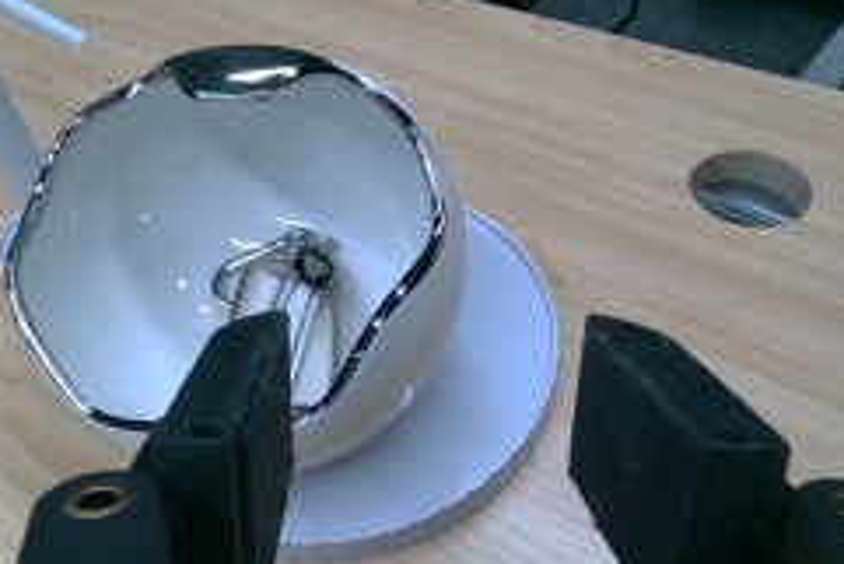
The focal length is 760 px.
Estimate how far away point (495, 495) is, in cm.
25.4
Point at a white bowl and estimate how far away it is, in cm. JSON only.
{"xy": [253, 145], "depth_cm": 27.1}
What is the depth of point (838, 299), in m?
0.29
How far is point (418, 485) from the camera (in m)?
0.25
